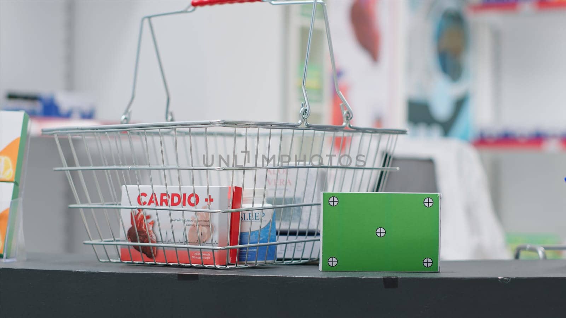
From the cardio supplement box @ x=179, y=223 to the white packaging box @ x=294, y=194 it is 5 inches.
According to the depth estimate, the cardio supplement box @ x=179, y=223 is 38 inches from the camera.
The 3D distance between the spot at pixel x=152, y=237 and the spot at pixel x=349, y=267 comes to 9 inches.
